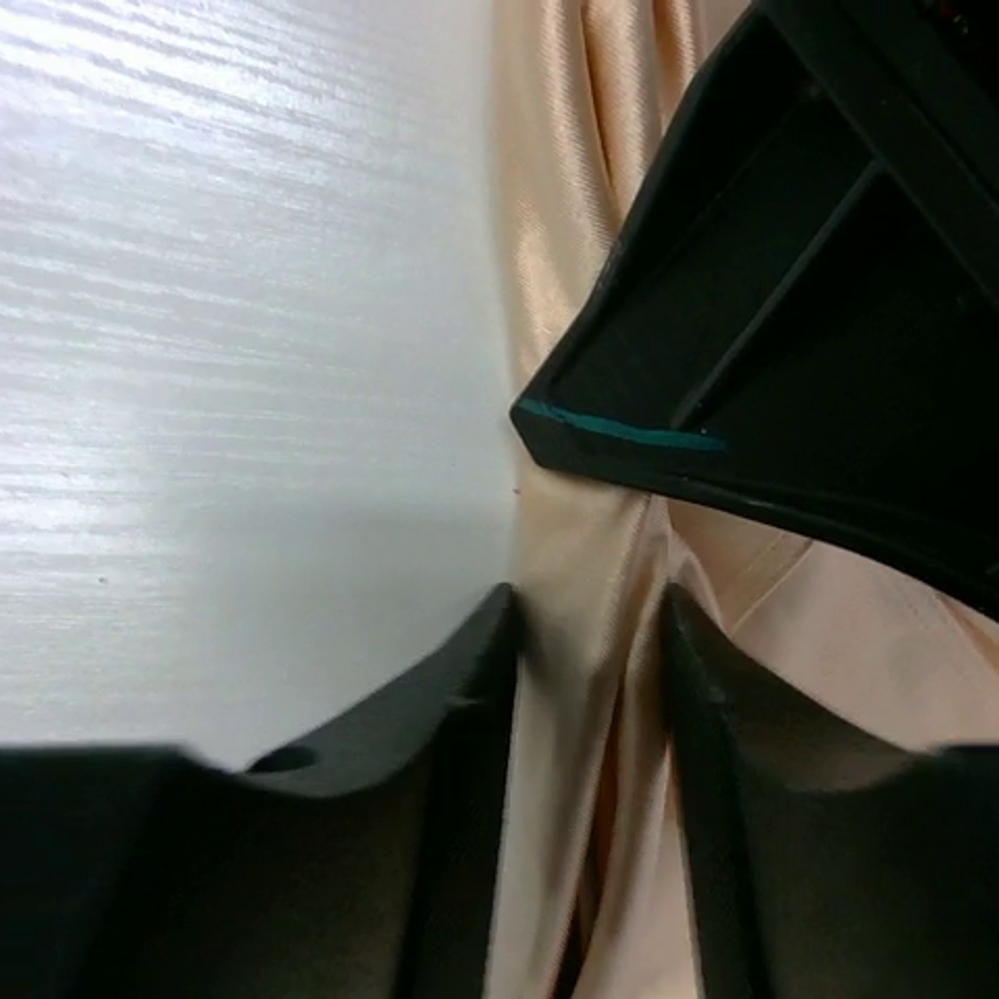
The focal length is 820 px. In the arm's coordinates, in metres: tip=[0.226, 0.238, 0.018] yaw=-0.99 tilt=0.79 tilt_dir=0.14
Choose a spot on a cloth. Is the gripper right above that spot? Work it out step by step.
Cloth: at (594, 73)
Going straight down, the gripper lands at: (587, 614)
Offset right in the picture ≈ 0.004 m
Offset up in the picture ≈ 0.094 m
Picture right, in the arm's axes = (cos(yaw), sin(yaw)) = (cos(-0.99), sin(-0.99)) = (0.549, -0.836)
Picture up, in the arm's axes = (-sin(yaw), cos(yaw)) = (0.836, 0.549)
Move = offset right * picture right + offset up * picture up = 0.004 * (0.549, -0.836) + 0.094 * (0.836, 0.549) = (0.081, 0.048) m
New position = tip + move = (0.226, 0.238) + (0.081, 0.048) = (0.307, 0.286) m
Length of the move = sqrt(0.081^2 + 0.048^2) = 0.094 m
Lined up (within 0.02 m)? 0.094 >= 0.02, so no
